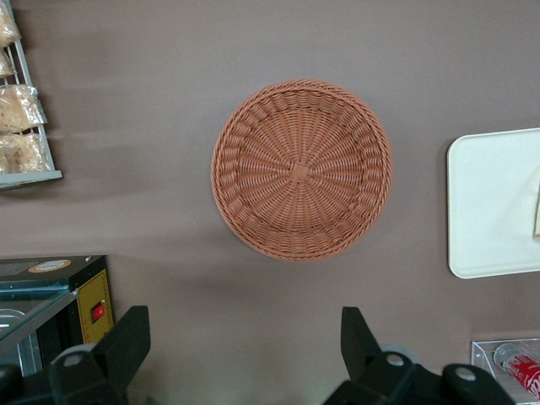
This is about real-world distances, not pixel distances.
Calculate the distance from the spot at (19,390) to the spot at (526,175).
29.1 inches.
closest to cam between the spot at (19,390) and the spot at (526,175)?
The spot at (19,390).
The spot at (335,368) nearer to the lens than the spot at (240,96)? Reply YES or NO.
NO.
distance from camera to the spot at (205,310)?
24.7 inches.
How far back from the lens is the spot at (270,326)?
25.0 inches.
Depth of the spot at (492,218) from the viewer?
23.8 inches.
